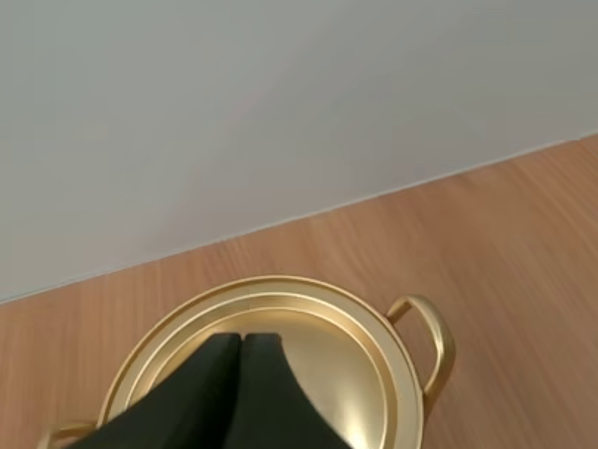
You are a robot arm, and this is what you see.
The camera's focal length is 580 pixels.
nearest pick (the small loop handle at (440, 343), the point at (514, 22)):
the small loop handle at (440, 343)
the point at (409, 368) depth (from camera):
298 millimetres
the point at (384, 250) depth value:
442 millimetres
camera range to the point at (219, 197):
443 millimetres
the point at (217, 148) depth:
409 millimetres
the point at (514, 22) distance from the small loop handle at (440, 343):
240 millimetres
